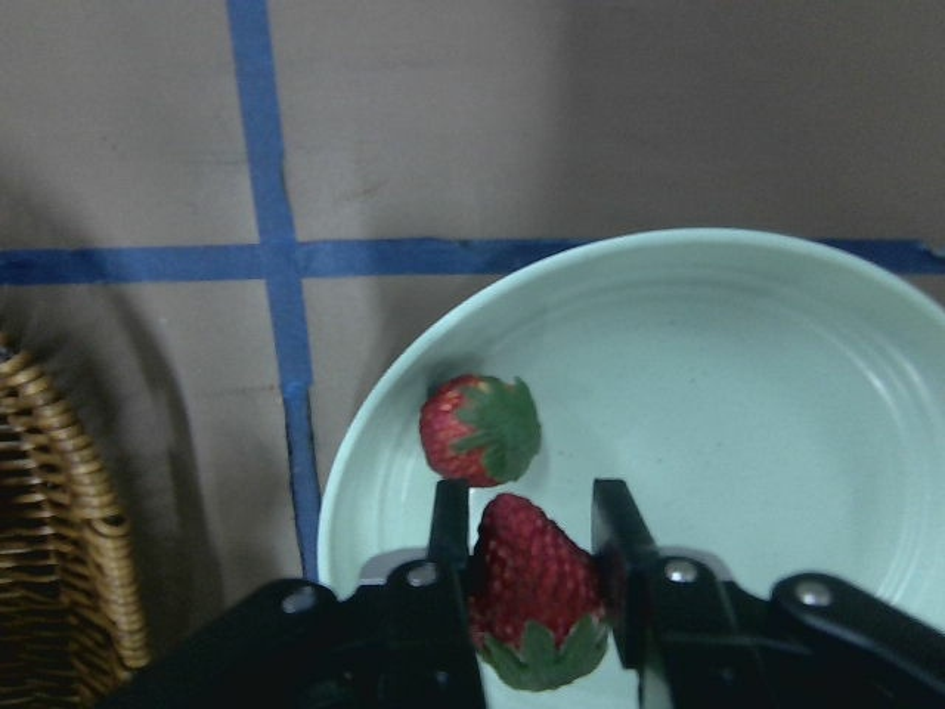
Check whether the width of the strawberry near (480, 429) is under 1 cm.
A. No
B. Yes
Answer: A. No
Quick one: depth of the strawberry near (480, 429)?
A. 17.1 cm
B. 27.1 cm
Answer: A. 17.1 cm
